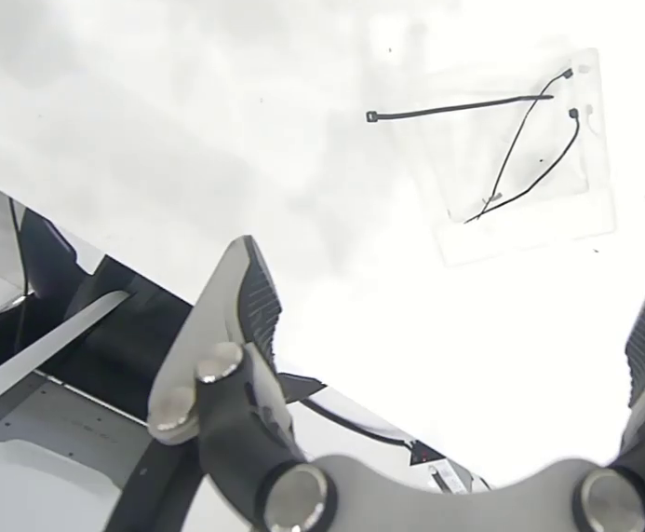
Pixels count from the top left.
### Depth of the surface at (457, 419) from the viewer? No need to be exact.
Approx. 35 centimeters.

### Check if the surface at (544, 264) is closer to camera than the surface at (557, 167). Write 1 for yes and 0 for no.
0

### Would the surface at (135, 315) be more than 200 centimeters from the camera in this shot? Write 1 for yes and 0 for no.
0

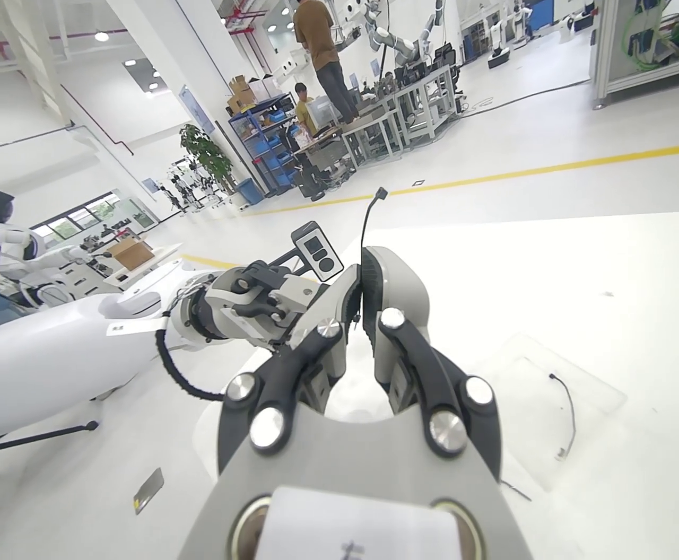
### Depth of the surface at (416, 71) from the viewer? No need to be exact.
Approx. 346 centimeters.

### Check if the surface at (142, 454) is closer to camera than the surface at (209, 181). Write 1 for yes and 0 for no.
1

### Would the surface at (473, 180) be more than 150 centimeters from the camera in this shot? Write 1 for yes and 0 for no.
1

